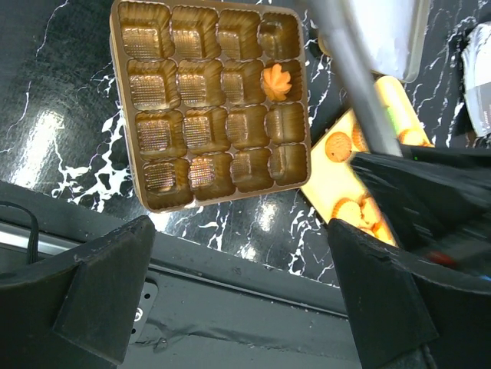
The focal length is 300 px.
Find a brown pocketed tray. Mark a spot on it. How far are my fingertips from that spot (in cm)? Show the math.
Where the fingertips would meet: at (242, 226), depth ~ 14.9 cm
Brown pocketed tray: at (209, 140), depth ~ 32.2 cm
Forward = object depth - fingertip depth = 32.2 - 14.9 = 17.3 cm
Right of the fingertips ~ -3.9 cm
Down from the fingertips ~ -7.0 cm
Distance = sqrt(forward**2 + right**2 + down**2) = sqrt(17.3**2 + (-3.9)**2 + (-7.0)**2) = 19.1 cm
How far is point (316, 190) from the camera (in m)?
0.403
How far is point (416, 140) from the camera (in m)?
0.455
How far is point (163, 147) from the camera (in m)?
0.305
